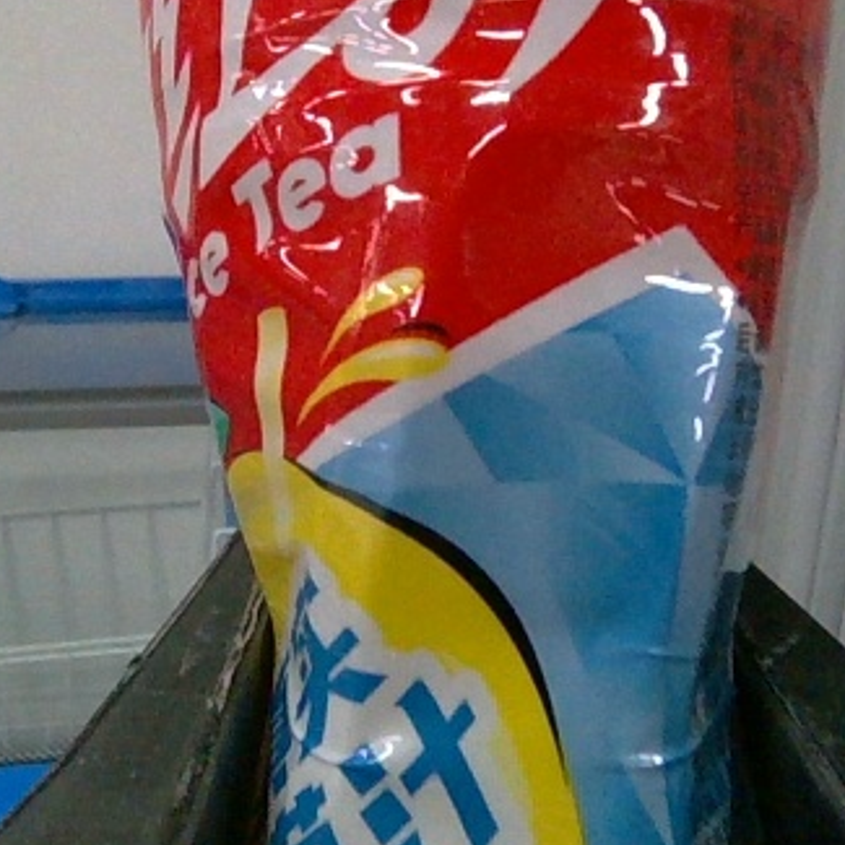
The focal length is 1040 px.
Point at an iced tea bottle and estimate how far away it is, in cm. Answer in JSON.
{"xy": [500, 196], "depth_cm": 6.6}
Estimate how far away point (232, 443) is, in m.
0.076
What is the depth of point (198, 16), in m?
0.078
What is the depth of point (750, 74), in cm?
6.9
